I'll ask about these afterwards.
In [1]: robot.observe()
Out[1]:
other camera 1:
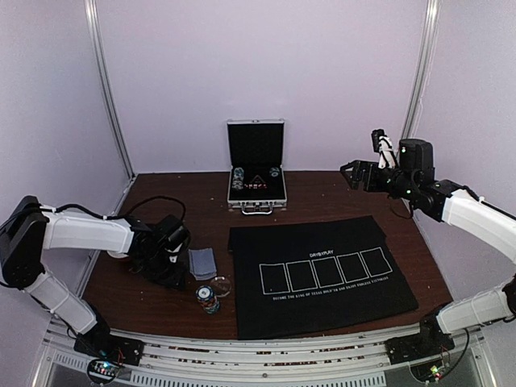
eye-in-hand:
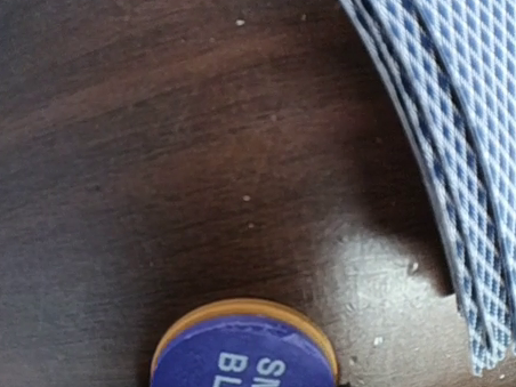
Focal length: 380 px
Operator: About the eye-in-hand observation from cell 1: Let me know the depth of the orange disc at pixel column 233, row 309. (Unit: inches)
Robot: Its depth is about 3.3 inches.
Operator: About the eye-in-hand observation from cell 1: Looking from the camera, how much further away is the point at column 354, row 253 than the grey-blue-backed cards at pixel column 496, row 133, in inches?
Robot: The point at column 354, row 253 sits 1.4 inches further back.
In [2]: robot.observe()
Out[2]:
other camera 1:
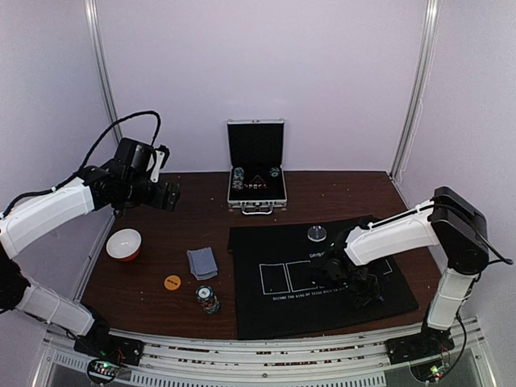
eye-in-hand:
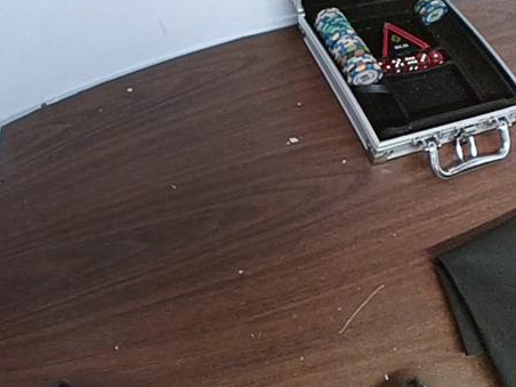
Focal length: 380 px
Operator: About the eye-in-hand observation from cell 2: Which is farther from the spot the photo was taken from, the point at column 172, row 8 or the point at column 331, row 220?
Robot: The point at column 172, row 8 lies farther out.
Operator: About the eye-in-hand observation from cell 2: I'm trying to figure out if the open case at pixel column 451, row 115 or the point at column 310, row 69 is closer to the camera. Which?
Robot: The open case at pixel column 451, row 115, I think.
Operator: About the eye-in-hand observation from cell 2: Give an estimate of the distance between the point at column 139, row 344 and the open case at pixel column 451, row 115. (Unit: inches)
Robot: Close to 14.0 inches.
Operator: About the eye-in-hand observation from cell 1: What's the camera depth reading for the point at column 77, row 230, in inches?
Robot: Depth: 3.3 inches.
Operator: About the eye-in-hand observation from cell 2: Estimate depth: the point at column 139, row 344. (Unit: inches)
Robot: Close to 12.0 inches.
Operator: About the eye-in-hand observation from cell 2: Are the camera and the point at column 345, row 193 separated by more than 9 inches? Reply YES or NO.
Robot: YES
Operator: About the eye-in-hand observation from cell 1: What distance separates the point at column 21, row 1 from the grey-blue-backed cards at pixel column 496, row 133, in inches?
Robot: Looks like 4.0 inches.
